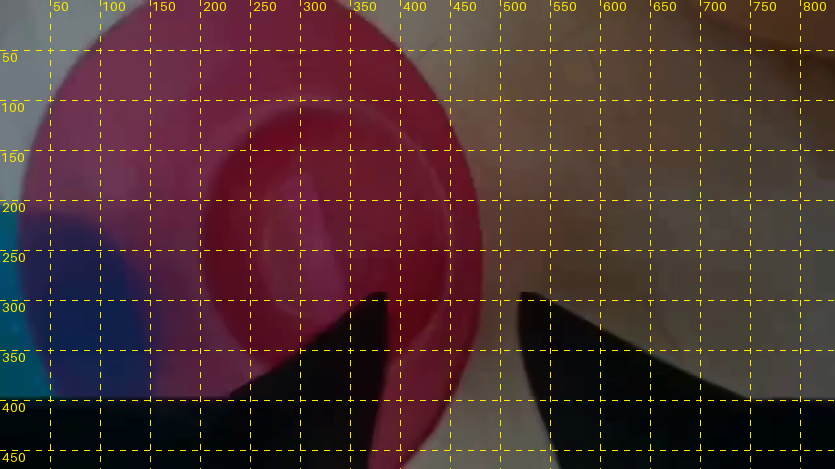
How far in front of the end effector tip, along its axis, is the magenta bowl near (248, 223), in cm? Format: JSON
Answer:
{"estimate_cm": 4.3}
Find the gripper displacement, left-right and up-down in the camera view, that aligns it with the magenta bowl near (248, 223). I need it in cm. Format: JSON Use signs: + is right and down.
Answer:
{"right_cm": -7.0, "down_cm": -1.0}
